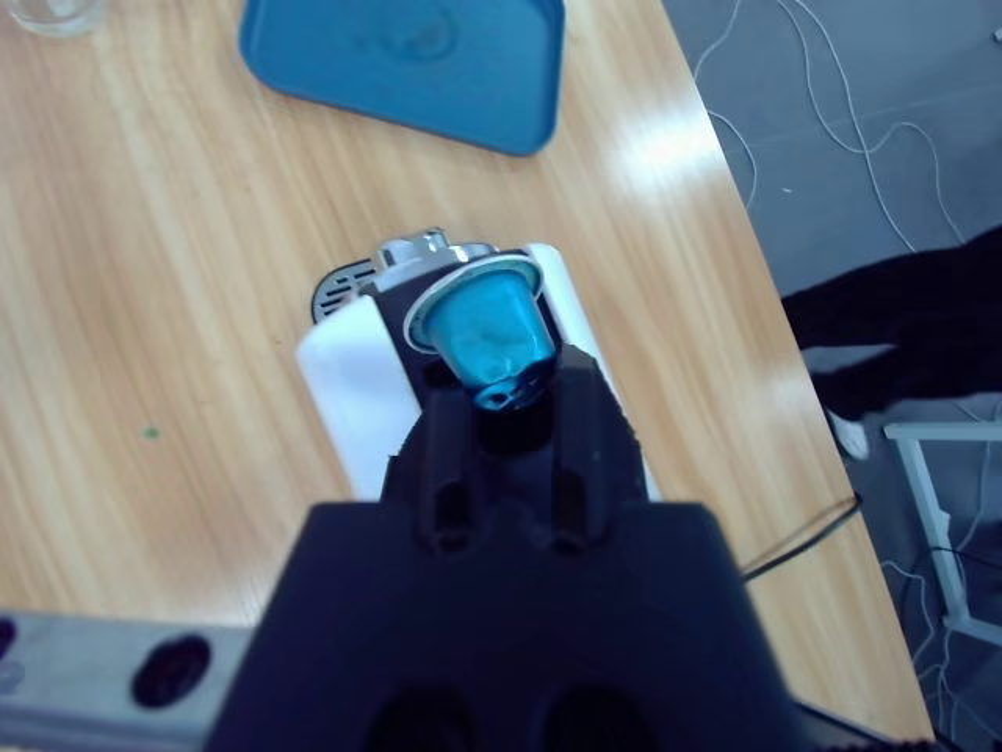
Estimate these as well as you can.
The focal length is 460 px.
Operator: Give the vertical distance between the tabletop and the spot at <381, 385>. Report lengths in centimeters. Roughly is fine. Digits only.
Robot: 21
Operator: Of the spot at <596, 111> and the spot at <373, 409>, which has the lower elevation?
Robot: spot at <596, 111>
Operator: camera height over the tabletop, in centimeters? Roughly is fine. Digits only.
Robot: 35
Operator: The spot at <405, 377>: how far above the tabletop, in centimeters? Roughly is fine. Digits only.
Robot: 22
